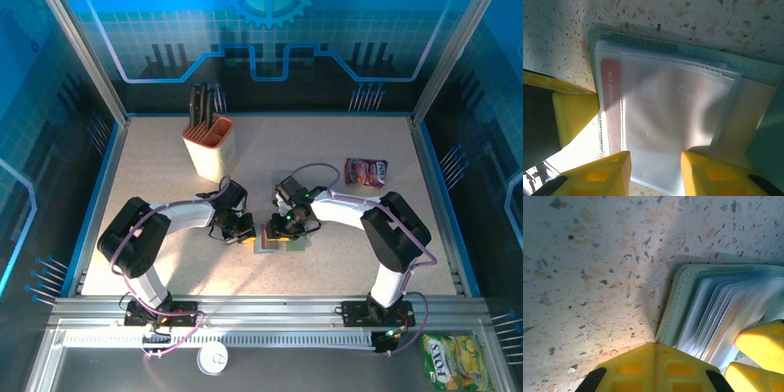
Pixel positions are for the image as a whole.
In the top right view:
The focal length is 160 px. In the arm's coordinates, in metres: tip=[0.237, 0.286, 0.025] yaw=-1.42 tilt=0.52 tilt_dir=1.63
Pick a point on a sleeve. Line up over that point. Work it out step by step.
Sleeve: pixel (678, 123)
Spot straight below the gripper: (660, 154)
Offset right in the image ≈ 0.010 m
Offset up in the image ≈ 0.025 m
Image right, in the arm's axes = (cos(yaw), sin(yaw)) = (cos(-1.42), sin(-1.42)) = (0.150, -0.989)
Image up, in the arm's axes = (-sin(yaw), cos(yaw)) = (0.989, 0.150)
Move = offset right × image right + offset up × image up = 0.010 × (0.150, -0.989) + 0.025 × (0.989, 0.150) = (0.026, -0.006) m
Goal = tip + move = (0.237, 0.286) + (0.026, -0.006) = (0.263, 0.280) m
Length of the move = √(0.026² + (-0.006)²) = 0.027 m
Already lined up (within 0.02 m)? 0.027 ≥ 0.02, so no
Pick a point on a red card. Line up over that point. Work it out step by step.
Red card: pixel (610, 102)
Spot straight below the gripper: (660, 154)
Offset right in the image ≈ -0.032 m
Offset up in the image ≈ 0.029 m
Image right, in the arm's axes = (cos(yaw), sin(yaw)) = (cos(-1.42), sin(-1.42)) = (0.150, -0.989)
Image up, in the arm's axes = (-sin(yaw), cos(yaw)) = (0.989, 0.150)
Move = offset right × image right + offset up × image up = -0.032 × (0.150, -0.989) + 0.029 × (0.989, 0.150) = (0.024, 0.036) m
Goal = tip + move = (0.237, 0.286) + (0.024, 0.036) = (0.261, 0.322) m
Length of the move = √(0.024² + 0.036²) = 0.043 m
Already lined up (within 0.02 m)? 0.043 ≥ 0.02, so no
